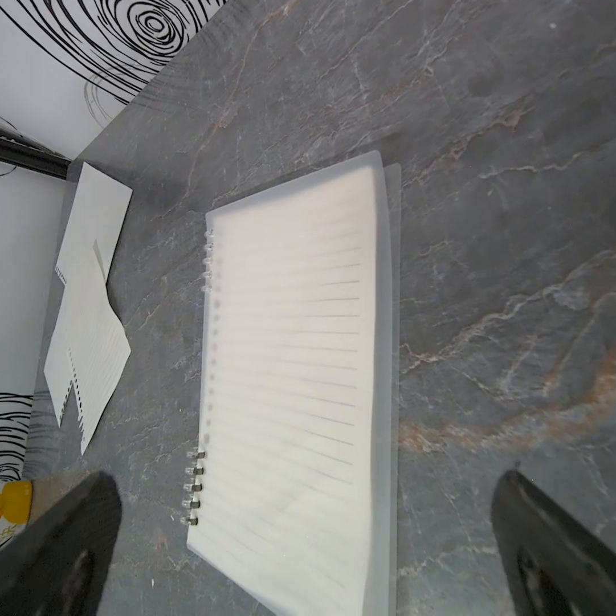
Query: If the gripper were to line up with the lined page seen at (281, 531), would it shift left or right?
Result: left
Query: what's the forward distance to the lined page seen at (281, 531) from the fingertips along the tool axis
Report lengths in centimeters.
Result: 6.5
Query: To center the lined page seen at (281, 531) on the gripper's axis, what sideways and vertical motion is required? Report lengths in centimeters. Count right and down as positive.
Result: (-1.5, 12.3)
